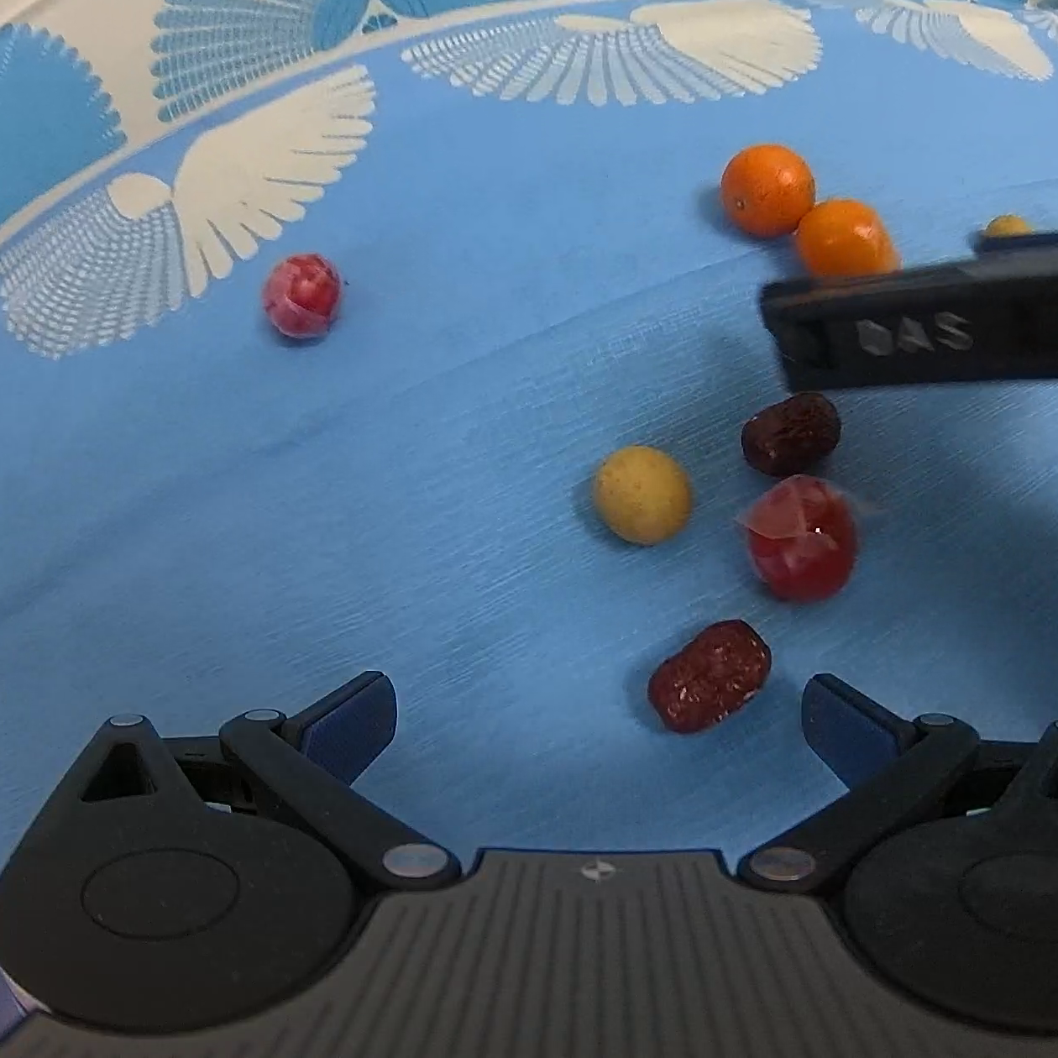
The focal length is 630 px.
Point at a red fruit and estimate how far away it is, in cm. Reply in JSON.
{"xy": [800, 529], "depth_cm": 15.0}
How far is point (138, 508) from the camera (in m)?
0.182
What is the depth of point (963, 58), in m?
0.304
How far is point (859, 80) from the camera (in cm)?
27.5
